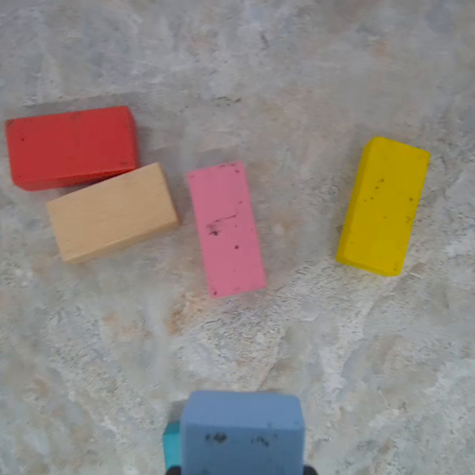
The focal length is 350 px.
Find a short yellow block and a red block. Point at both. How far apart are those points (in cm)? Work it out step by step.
Short yellow block: pixel (394, 164), depth: about 17.7 cm
Red block: pixel (76, 147), depth: about 17.4 cm
Gap in the image plane: about 15.8 cm
Depth gap = 17.7 - 17.4 = 0.3 cm
Distance = sqrt(gap in the image plane^2 + depth gap^2) = sqrt(15.8^2 + 0.3^2) = 15.8 cm
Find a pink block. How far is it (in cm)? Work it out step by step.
Location: (220, 190)
Edges: (198, 235), (255, 224)
Size in pixels = sqrt((255 - 198)^2 + (235 - 224)^2) = 58 px
Actual size: about 2.9 cm
Distance = focal length * actual size / size in pixels = 350 * 2.9 / 58 = 17.5 cm
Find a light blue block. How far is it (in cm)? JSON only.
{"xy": [241, 431], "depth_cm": 7.9}
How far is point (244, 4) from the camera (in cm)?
19.1
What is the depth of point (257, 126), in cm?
19.1
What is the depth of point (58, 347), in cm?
18.7
